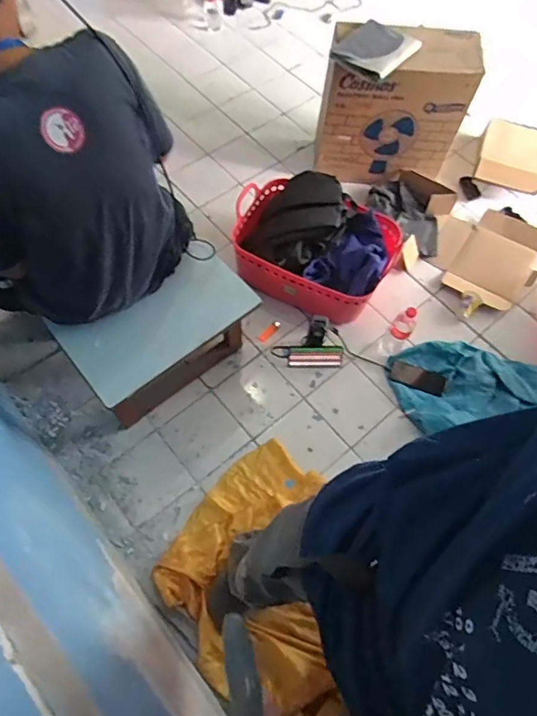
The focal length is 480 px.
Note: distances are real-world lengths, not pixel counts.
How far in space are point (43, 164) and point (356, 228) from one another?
1009 mm

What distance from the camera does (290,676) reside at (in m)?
1.088

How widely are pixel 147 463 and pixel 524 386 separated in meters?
1.138

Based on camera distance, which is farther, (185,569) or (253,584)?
(185,569)

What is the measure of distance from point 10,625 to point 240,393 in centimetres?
100.9

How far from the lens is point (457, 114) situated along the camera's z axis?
156.9cm

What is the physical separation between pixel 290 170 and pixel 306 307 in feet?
2.193

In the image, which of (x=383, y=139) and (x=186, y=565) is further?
(x=383, y=139)

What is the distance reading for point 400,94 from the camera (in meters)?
1.528

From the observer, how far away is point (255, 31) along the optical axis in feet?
7.360

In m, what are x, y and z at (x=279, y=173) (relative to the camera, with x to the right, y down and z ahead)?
(0.042, -0.720, 1.878)

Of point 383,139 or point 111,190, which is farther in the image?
point 383,139

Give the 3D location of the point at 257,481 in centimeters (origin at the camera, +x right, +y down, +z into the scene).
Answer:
(-3.1, 34.1, 134.0)

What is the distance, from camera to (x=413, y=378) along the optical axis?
1.501 m

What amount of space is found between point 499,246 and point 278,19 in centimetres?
155.5

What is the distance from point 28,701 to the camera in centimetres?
41.8

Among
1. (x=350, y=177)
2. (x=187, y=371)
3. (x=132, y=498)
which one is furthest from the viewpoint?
(x=350, y=177)

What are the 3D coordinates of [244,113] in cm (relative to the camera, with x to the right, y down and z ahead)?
(-10.3, -102.7, 202.3)

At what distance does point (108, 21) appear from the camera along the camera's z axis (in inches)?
88.05

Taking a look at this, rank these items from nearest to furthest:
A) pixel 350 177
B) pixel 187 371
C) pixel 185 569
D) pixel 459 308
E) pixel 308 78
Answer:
1. pixel 185 569
2. pixel 187 371
3. pixel 459 308
4. pixel 350 177
5. pixel 308 78

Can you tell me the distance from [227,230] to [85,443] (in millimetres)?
844

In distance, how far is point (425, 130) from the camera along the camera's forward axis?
64.45 inches

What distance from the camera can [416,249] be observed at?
1691mm
